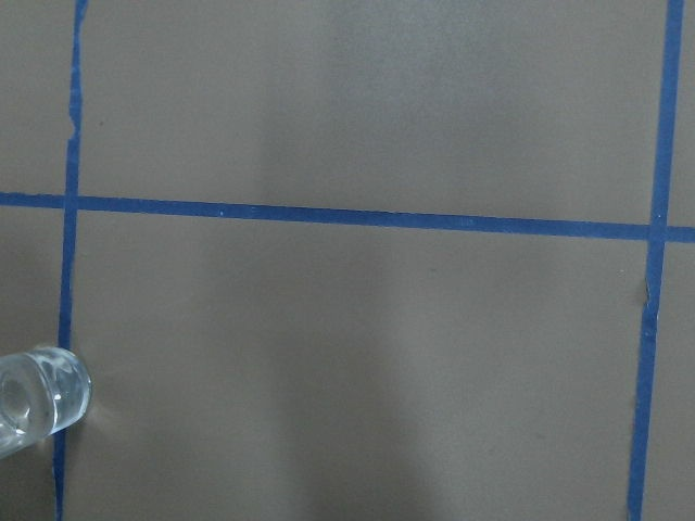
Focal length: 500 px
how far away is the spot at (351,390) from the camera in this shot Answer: Approximately 345 mm.
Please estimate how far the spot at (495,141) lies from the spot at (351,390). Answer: That's roughly 193 mm.
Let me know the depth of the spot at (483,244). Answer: Roughly 333 mm from the viewpoint.
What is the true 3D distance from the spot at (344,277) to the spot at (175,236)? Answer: It's about 124 mm.
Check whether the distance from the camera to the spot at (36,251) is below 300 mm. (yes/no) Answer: No
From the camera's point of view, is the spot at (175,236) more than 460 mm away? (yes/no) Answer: No
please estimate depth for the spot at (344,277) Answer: Roughly 343 mm from the viewpoint.
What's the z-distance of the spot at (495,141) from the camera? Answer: The depth is 330 mm.
